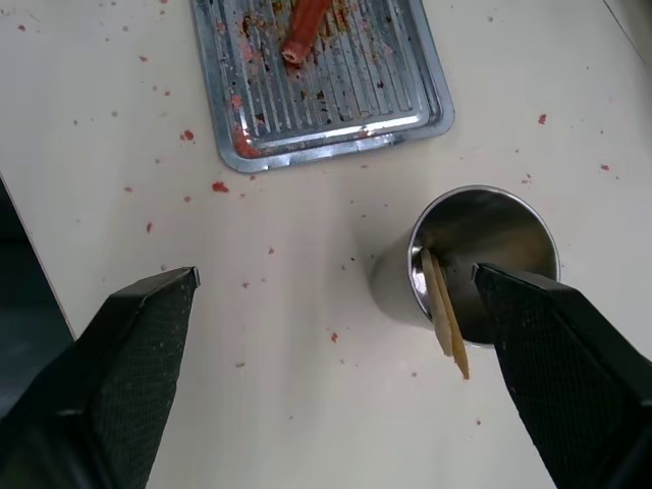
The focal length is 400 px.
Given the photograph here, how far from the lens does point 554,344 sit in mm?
70

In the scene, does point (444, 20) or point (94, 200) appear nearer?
point (94, 200)

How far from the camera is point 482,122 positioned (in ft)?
0.908

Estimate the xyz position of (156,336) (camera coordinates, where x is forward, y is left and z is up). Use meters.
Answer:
(0.075, 0.031, -0.018)

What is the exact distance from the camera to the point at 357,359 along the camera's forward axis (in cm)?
23.6

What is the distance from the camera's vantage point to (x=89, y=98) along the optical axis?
240 millimetres

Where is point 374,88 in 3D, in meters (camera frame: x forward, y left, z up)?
(0.267, -0.036, 0.104)

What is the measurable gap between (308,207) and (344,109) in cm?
6.9

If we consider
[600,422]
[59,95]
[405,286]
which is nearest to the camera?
[600,422]

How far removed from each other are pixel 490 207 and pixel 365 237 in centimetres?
8.4

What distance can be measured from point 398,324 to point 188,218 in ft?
0.456

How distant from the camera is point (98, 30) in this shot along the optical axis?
250 millimetres

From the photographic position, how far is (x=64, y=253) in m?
0.218

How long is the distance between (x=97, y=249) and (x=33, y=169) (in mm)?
59

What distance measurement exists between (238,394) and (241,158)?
0.135 meters

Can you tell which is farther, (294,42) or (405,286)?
(294,42)

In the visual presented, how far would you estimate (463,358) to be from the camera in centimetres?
14.6

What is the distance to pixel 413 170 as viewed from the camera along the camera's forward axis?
26.0 centimetres

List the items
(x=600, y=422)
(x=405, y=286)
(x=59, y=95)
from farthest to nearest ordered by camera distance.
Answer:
(x=59, y=95), (x=405, y=286), (x=600, y=422)

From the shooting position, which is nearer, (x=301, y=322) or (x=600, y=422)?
(x=600, y=422)

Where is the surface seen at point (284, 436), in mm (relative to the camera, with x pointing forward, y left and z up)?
(219, 20, -106)

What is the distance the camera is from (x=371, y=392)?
0.234 metres

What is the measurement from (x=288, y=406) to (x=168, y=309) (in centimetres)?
16.2
